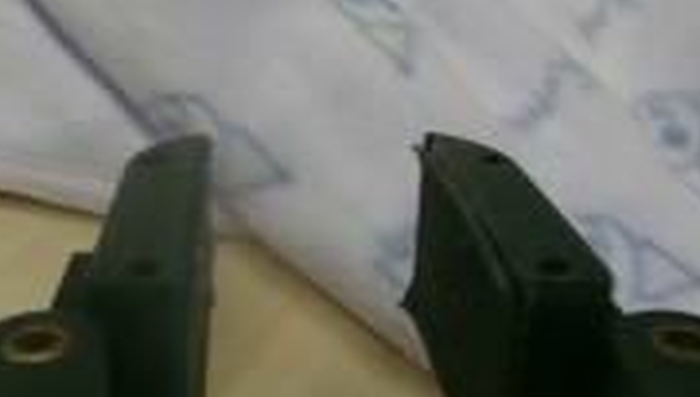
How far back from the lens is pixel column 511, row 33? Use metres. Roughly 0.177 metres.
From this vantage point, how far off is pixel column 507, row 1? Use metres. Somewhere near 0.182 metres.
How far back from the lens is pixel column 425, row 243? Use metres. Around 0.100 metres.
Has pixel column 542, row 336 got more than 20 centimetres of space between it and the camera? no
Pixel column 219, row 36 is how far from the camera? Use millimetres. The camera is 125 millimetres from pixel column 219, row 36.
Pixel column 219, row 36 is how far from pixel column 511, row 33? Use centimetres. Close to 7.4 centimetres.
